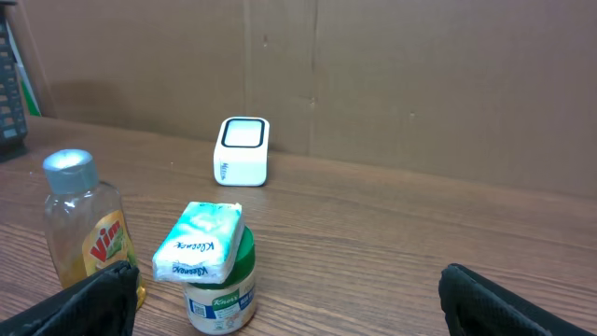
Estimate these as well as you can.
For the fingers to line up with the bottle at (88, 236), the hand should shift 6 in to the left.
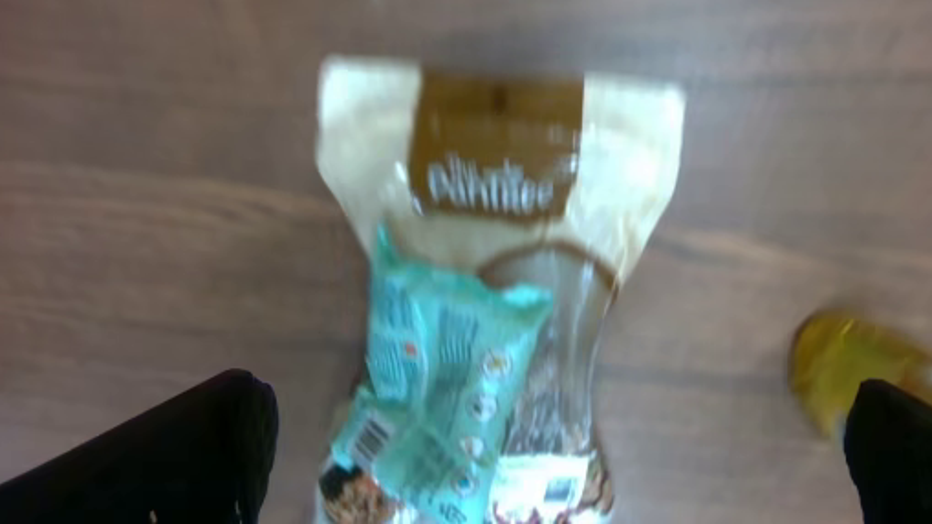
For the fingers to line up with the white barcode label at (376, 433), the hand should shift 3 in to the left.
